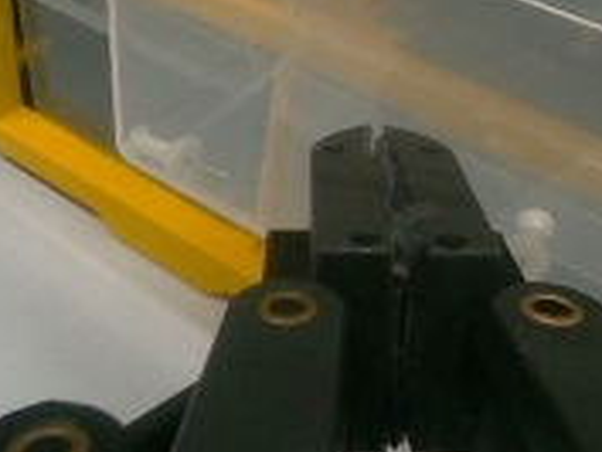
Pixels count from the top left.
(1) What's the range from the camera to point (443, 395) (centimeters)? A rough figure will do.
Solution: 9
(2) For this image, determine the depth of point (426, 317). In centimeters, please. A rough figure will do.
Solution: 8
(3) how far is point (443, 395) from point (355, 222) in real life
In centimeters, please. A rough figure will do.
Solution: 2
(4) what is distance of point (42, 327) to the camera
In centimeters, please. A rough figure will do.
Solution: 26
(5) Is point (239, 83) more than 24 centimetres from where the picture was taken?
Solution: no
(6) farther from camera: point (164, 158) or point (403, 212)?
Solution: point (164, 158)
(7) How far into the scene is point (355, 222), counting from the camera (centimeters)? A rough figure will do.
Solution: 9
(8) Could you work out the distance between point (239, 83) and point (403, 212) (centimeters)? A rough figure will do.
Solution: 9
